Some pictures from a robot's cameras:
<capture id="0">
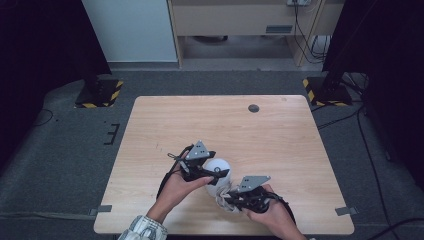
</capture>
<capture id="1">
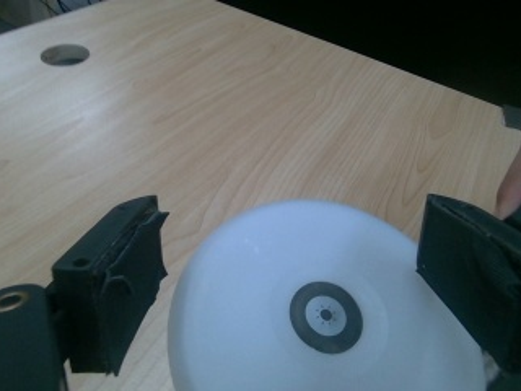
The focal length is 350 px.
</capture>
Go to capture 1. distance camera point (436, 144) About 35.3 centimeters.
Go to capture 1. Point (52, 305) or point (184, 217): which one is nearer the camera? Point (52, 305).
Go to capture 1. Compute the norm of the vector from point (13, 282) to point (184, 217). About 11.0 centimeters.
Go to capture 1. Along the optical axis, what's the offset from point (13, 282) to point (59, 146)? About 7.9 centimeters.
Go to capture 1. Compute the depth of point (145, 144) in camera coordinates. About 29.7 centimeters.
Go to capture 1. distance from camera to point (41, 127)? About 29.4 centimeters.
